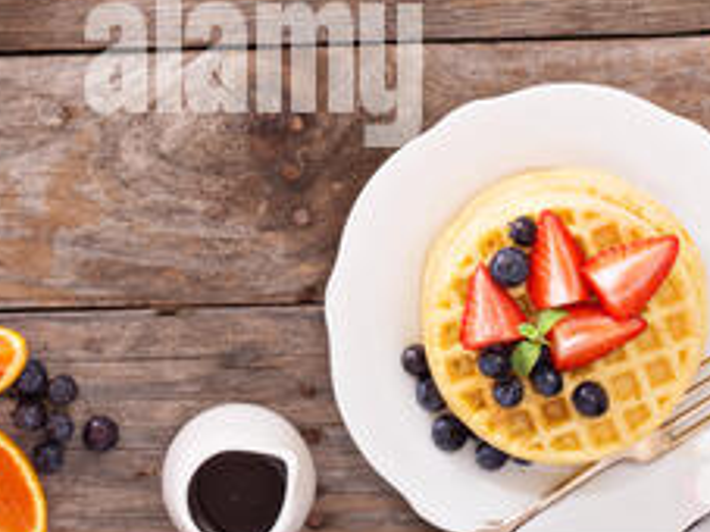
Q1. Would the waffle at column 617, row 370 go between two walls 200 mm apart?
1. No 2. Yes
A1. 2

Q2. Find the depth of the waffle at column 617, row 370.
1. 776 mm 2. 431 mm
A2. 1

